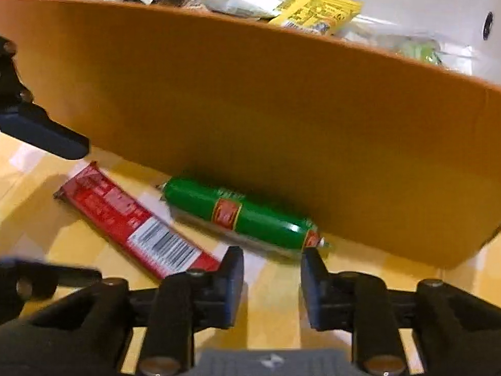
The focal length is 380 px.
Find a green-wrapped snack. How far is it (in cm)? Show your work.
Position in the image: (221, 207)
Edge pixels: (162, 186), (321, 245)
Size in the image = √((321 - 162)² + (245 - 186)²) = 170 px
Physical size ≈ 8.7 cm
Distance = focal length · physical size / size in the image = 380 · 8.7 / 170 = 19.4 cm
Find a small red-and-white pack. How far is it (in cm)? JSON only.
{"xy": [90, 191], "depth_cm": 19.7}
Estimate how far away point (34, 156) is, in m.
0.231
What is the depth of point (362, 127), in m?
0.132
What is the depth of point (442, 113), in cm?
11.3
